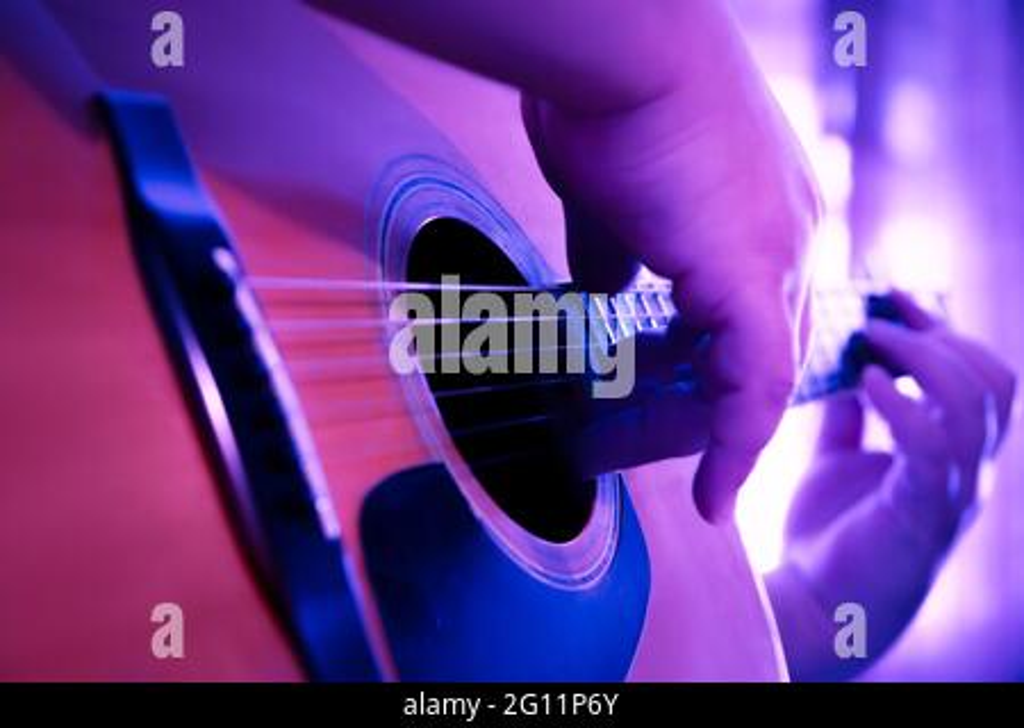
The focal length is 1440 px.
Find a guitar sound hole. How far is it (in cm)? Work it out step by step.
Location: (501, 401)
Edges: (435, 221), (558, 542)
Span in the image = √((558 - 435)² + (542 - 221)²) = 344 px
Physical span ≈ 9.8 cm
Depth = focal length × physical span / span in the image = 1440 × 9.8 / 344 = 41.0 cm
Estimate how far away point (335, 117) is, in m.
0.391
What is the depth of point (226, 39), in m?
0.376
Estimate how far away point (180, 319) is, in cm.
32.4
